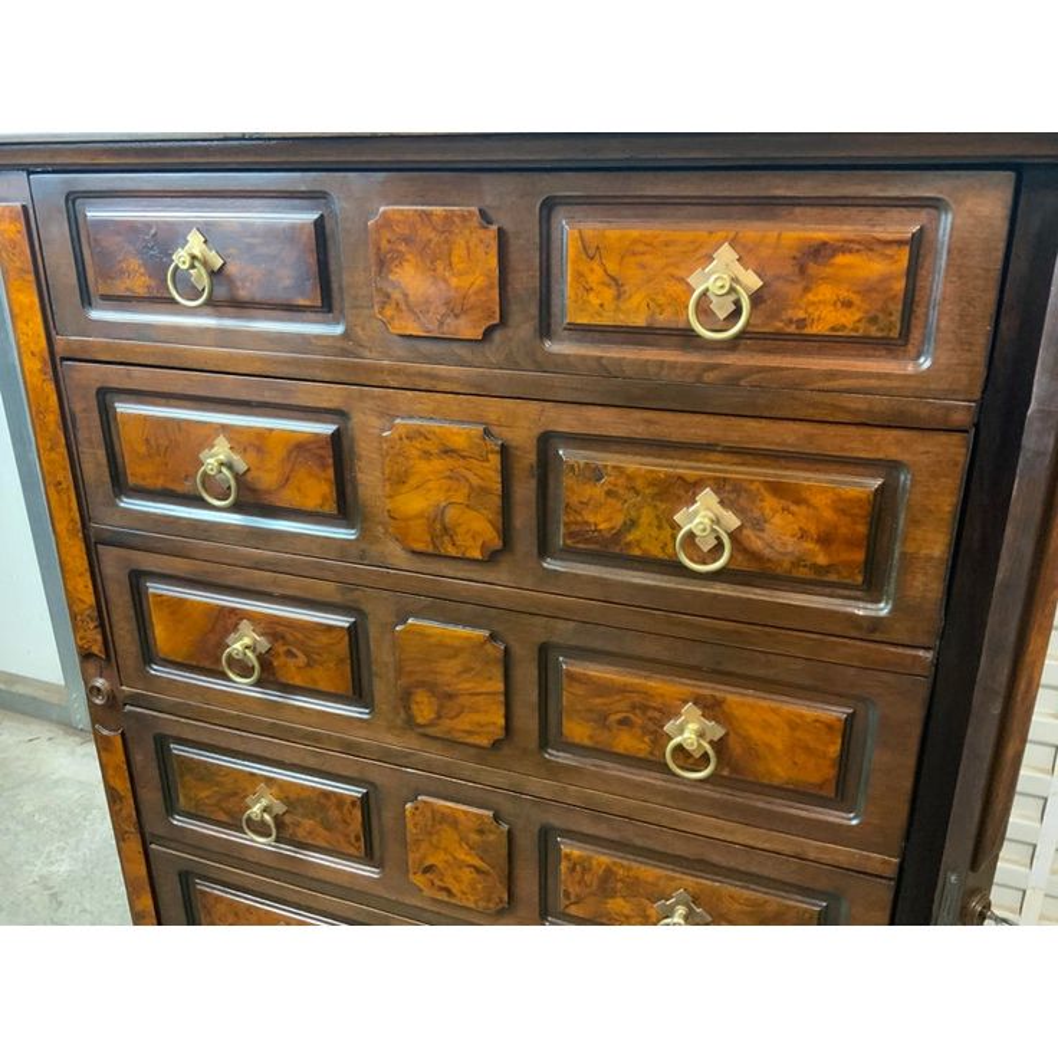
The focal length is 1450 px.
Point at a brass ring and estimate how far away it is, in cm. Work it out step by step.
Position in the image: (719, 289)
Opposite edges: (712, 341), (726, 275)
Size in the image = sqrt((726 - 712)^2 + (341 - 275)^2) = 67 px
Actual size ≈ 4.8 cm
Depth = focal length * actual size / size in the image = 1450 * 4.8 / 67 = 103.9 cm
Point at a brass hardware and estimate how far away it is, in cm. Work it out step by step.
Position in the image: (723, 293)
Opposite edges: (712, 341), (732, 246)
Size in the image = sqrt((732 - 712)^2 + (341 - 246)^2) = 97 px
Actual size ≈ 6.9 cm
Depth = focal length * actual size / size in the image = 1450 * 6.9 / 97 = 103.1 cm
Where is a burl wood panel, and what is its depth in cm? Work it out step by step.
Position in the image: (775, 256)
Opposite edges: (568, 273), (907, 282)
Size in the image = sqrt((907 - 568)^2 + (282 - 273)^2) = 339 px
Actual size ≈ 24.1 cm
Depth = focal length * actual size / size in the image = 1450 * 24.1 / 339 = 103.1 cm
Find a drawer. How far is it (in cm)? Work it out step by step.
Position in the image: (549, 272)
Opposite edges: (46, 258), (995, 286)
Size in the image = sqrt((995 - 46)^2 + (286 - 258)^2) = 949 px
Actual size ≈ 70.8 cm
Depth = focal length * actual size / size in the image = 1450 * 70.8 / 949 = 108.2 cm
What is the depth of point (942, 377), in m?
1.01
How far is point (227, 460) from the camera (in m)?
1.24
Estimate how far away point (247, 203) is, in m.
1.16
